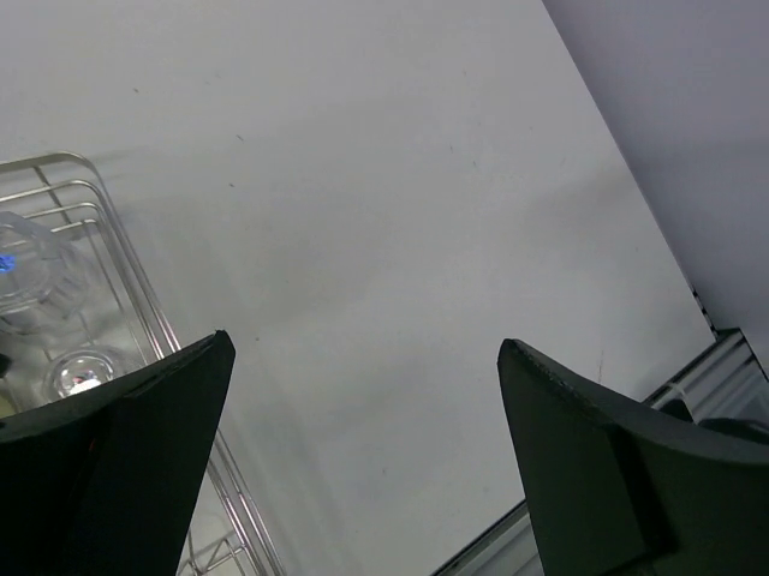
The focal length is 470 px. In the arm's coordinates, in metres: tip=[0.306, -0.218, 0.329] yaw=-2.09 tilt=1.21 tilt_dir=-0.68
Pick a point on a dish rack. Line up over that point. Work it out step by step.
Dish rack: at (52, 192)
Going straight down, the gripper lands at: (244, 400)
Offset right in the picture: about -0.181 m
Offset up in the picture: about 0.170 m
Picture right, in the arm's axes = (cos(yaw), sin(yaw)) = (cos(-2.09), sin(-2.09)) = (-0.496, -0.868)
Picture up, in the arm's axes = (-sin(yaw), cos(yaw)) = (0.868, -0.496)
Move = offset right * picture right + offset up * picture up = -0.181 * (-0.496, -0.868) + 0.170 * (0.868, -0.496) = (0.237, 0.073) m
New position = tip + move = (0.306, -0.218) + (0.237, 0.073) = (0.543, -0.145) m
Length of the move = sqrt(0.237^2 + 0.073^2) = 0.248 m
Lined up to begin with (within 0.02 m)? 0.248 >= 0.02, so no
